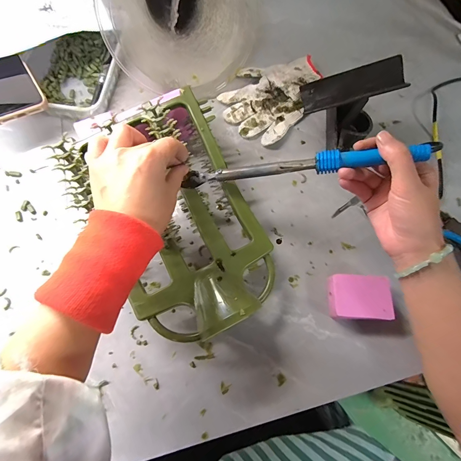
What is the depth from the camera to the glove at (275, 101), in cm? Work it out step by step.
Edge pixels: (311, 57), (238, 131)
Real size across the line of sight: about 18.2 cm
Size in the image = sqrt((311 - 238)^2 + (131 - 57)^2) = 104 px
Focal length: about 280 px
Depth = focal length * real size / size in the image = 280 * 18.2 / 104 = 49.0 cm
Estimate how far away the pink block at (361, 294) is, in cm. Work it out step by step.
Edge pixels: (328, 296), (392, 298)
Real size across the line of sight: about 8.4 cm
Size in the image = sqrt((392 - 328)^2 + (298 - 296)^2) = 64 px
Depth = focal length * real size / size in the image = 280 * 8.4 / 64 = 36.8 cm
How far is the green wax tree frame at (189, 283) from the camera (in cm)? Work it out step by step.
Edge pixels: (123, 117), (233, 326)
Real size across the line of sight: about 28.3 cm
Size in the image = sqrt((233 - 123)^2 + (326 - 117)^2) = 236 px
Depth = focal length * real size / size in the image = 280 * 28.3 / 236 = 33.6 cm
